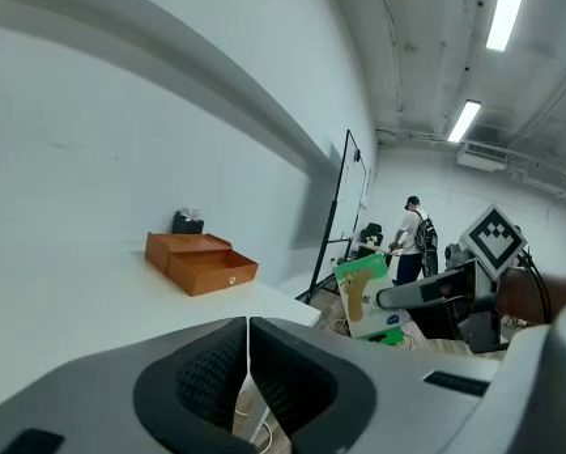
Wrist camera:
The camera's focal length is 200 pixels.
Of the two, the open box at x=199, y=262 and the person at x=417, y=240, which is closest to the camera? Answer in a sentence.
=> Weighing the open box at x=199, y=262 against the person at x=417, y=240 for camera distance, the nearer is the open box.
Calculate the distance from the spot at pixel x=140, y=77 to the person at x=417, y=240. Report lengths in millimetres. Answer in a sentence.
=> The direct distance between the spot at pixel x=140, y=77 and the person at x=417, y=240 works out to 3622mm.
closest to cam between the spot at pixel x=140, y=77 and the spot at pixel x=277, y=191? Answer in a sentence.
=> Comparing how far the spot at pixel x=140, y=77 and the spot at pixel x=277, y=191 are from the camera, the nearer is the spot at pixel x=140, y=77.
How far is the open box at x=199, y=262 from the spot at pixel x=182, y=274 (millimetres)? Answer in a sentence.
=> In the real scene, the open box at x=199, y=262 and the spot at pixel x=182, y=274 are separated by 169mm, point to point.
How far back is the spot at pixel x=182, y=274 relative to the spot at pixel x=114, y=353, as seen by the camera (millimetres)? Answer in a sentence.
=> The additional distance from the camera to the spot at pixel x=182, y=274, beyond the spot at pixel x=114, y=353, is 481mm.
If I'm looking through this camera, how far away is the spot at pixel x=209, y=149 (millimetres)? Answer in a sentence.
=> The spot at pixel x=209, y=149 appears at a camera distance of 959mm.
